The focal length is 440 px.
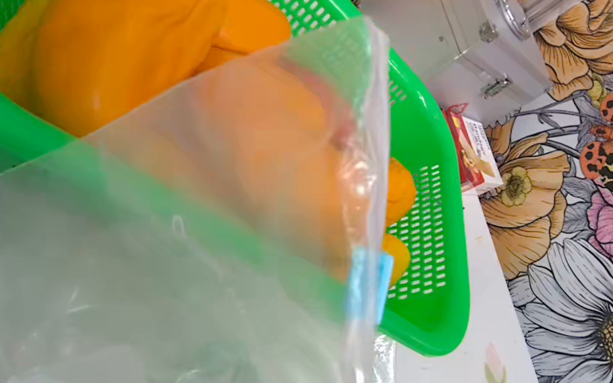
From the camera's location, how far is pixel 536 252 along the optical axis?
0.695 m

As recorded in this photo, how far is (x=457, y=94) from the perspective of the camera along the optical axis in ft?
1.960

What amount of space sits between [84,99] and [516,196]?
690 mm

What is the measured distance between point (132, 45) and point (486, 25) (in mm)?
405

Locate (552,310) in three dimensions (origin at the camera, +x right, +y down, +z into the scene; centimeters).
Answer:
(40.5, 18.3, 67.1)

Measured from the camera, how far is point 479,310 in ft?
1.834

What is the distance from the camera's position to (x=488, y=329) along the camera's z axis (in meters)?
0.557

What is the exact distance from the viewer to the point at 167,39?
241 mm

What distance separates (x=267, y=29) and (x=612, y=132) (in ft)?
1.833

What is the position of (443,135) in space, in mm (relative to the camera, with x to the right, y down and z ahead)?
(143, -54, 447)

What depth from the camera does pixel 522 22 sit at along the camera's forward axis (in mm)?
615

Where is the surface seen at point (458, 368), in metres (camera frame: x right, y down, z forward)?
(0.174, 0.189, 0.476)

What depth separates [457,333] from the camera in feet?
1.063

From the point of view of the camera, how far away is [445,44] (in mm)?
525

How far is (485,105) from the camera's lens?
2.132 feet

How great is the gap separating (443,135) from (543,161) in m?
0.360
